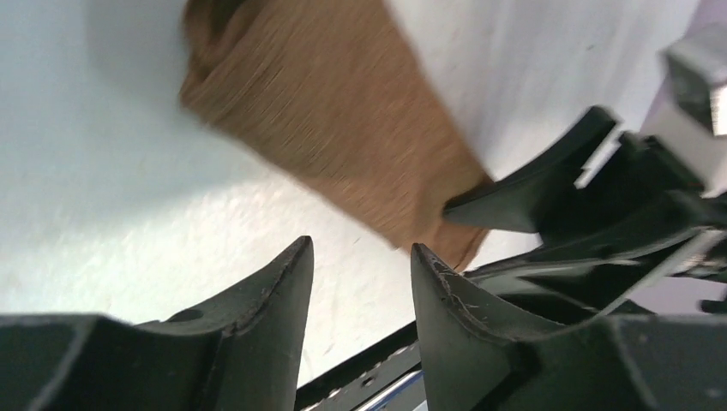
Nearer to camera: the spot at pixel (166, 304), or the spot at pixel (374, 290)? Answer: spot at pixel (166, 304)
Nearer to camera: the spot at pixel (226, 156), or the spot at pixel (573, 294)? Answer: spot at pixel (226, 156)
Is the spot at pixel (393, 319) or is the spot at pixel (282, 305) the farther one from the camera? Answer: spot at pixel (393, 319)
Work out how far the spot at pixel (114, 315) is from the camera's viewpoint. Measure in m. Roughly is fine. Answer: 0.15
